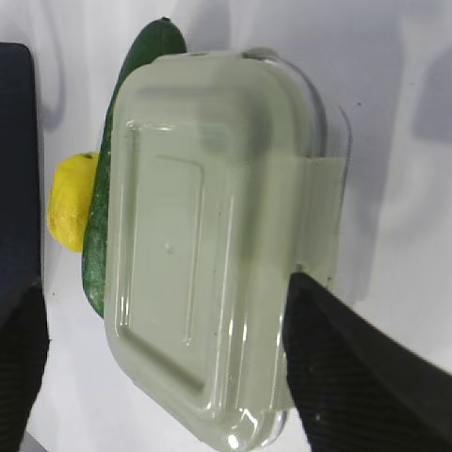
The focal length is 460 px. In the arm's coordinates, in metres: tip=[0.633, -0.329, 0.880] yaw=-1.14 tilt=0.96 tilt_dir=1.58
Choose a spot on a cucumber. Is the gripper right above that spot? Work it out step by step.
Cucumber: pixel (159, 40)
Where the gripper would land: (266, 280)
Error right in the image ≈ -0.095 m
Error up in the image ≈ 0.100 m
Image right, in the arm's axes = (cos(yaw), sin(yaw)) = (cos(-1.14), sin(-1.14)) = (0.418, -0.909)
Image up, in the arm's axes = (-sin(yaw), cos(yaw)) = (0.909, 0.418)
Move = error right · image right + error up · image up = -0.095 · (0.418, -0.909) + 0.100 · (0.909, 0.418) = (0.051, 0.128) m
New position = tip + move = (0.633, -0.329) + (0.051, 0.128) = (0.684, -0.201) m
Length of the move = √(0.051² + 0.128²) = 0.138 m
Lined up (within 0.02 m)? 0.138 ≥ 0.02, so no
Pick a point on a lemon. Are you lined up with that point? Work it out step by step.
Lemon: pixel (75, 173)
Where the gripper would land: (266, 280)
Error right in the image ≈ -0.161 m
Error up in the image ≈ 0.033 m
Image right, in the arm's axes = (cos(yaw), sin(yaw)) = (cos(-1.14), sin(-1.14)) = (0.418, -0.909)
Image up, in the arm's axes = (-sin(yaw), cos(yaw)) = (0.909, 0.418)
Move = error right · image right + error up · image up = -0.161 · (0.418, -0.909) + 0.033 · (0.909, 0.418) = (-0.037, 0.160) m
New position = tip + move = (0.633, -0.329) + (-0.037, 0.160) = (0.596, -0.169) m
Length of the move = √((-0.037)² + 0.160²) = 0.164 m
Lined up (within 0.02 m)? 0.164 ≥ 0.02, so no
